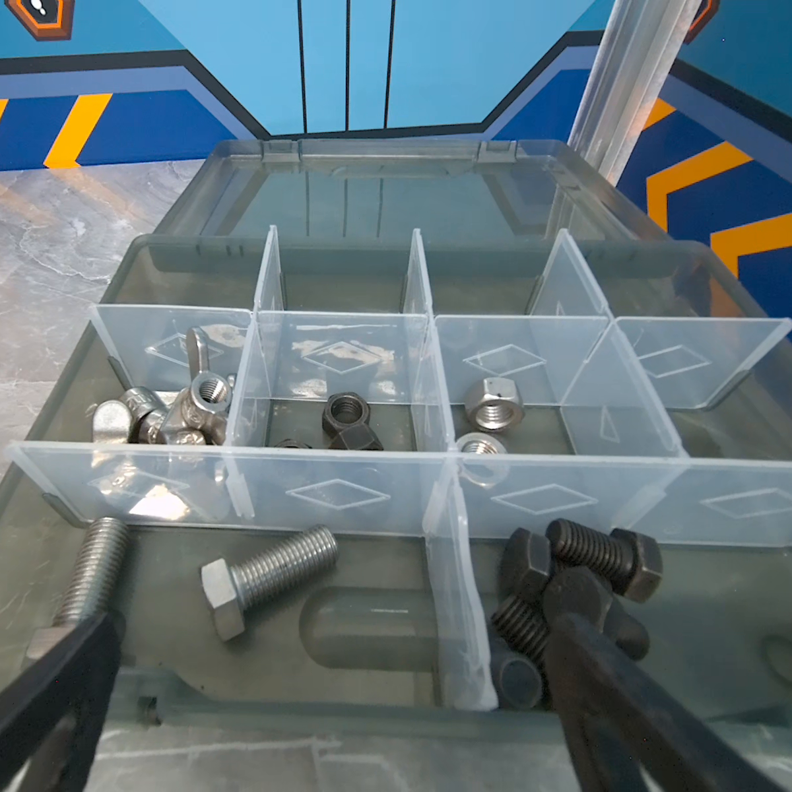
The black bolt located at [624, 556], when compared with the silver bolt located at [255, 581] in the photo, sits on the right.
direction to move the silver nut located at [492, 400] to reach the black nut located at [347, 410], left or right: left
In image terms, the vertical direction the silver nut located at [492, 400] must move to reach the silver bolt located at [255, 581] is down.
